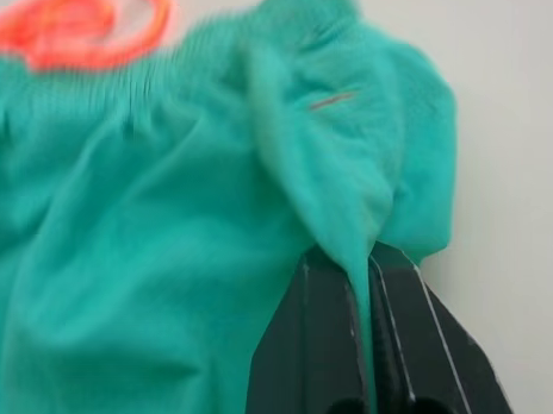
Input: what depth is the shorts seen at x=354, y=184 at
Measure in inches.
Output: The shorts seen at x=354, y=184 is at a depth of 3.4 inches.
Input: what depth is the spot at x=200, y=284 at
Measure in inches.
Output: The spot at x=200, y=284 is at a depth of 3.6 inches.
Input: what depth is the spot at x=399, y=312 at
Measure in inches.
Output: The spot at x=399, y=312 is at a depth of 2.6 inches.
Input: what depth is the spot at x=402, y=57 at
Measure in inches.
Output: The spot at x=402, y=57 is at a depth of 4.5 inches.
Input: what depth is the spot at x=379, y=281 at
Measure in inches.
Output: The spot at x=379, y=281 is at a depth of 2.8 inches.
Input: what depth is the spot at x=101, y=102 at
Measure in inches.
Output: The spot at x=101, y=102 is at a depth of 4.8 inches.
